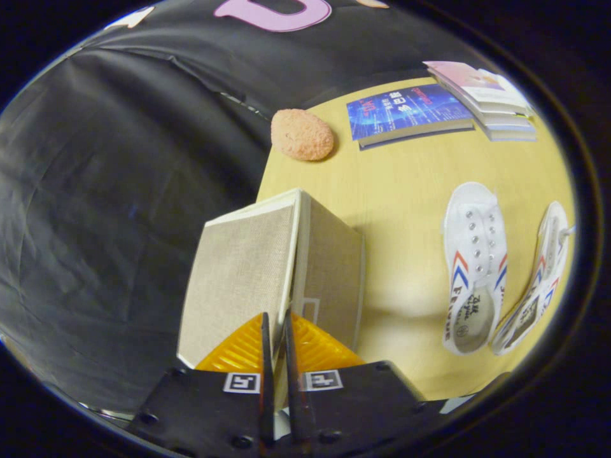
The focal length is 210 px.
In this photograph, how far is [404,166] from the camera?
0.375m

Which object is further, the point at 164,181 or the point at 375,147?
the point at 164,181

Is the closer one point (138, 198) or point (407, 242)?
point (407, 242)

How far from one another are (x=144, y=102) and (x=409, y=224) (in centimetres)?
87.1

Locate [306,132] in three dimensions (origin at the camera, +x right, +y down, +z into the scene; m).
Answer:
(0.010, -0.273, 0.467)

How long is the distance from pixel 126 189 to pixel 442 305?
2.653 ft

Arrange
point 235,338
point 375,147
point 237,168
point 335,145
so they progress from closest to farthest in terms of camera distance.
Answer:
point 235,338 < point 375,147 < point 335,145 < point 237,168

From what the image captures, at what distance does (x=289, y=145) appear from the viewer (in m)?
0.490

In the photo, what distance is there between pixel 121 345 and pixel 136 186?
61.9 centimetres

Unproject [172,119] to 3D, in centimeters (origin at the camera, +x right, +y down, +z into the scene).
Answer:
(-43.6, -44.5, 51.5)

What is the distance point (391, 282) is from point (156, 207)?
25.97 inches

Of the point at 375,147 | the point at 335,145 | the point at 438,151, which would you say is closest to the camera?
the point at 438,151

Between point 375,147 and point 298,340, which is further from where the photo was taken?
point 375,147

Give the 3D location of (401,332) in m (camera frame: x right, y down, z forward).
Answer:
(0.164, 0.187, 0.274)

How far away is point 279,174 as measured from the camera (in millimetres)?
646

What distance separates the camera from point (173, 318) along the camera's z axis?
54.8 centimetres

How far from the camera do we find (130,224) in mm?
458

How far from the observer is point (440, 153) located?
0.323m

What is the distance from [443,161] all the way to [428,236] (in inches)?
6.77

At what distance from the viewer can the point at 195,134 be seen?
593mm

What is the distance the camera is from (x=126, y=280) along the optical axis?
441 millimetres

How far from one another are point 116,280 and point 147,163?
17.09 inches

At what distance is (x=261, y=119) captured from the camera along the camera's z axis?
2.593 ft
